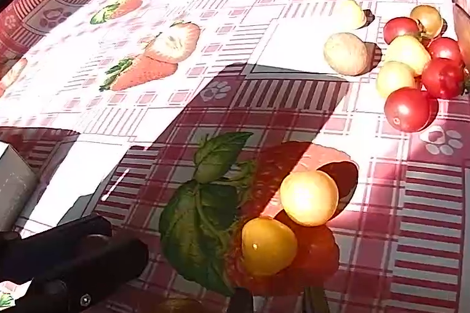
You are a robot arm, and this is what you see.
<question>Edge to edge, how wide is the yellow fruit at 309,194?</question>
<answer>I'd estimate 0.8 inches.</answer>
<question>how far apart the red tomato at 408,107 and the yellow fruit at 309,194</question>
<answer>Somewhere around 2.4 inches.</answer>
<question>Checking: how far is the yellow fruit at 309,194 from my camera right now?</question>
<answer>5.4 inches, roughly.</answer>
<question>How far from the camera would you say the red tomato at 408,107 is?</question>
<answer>The camera is 5.9 inches from the red tomato at 408,107.</answer>
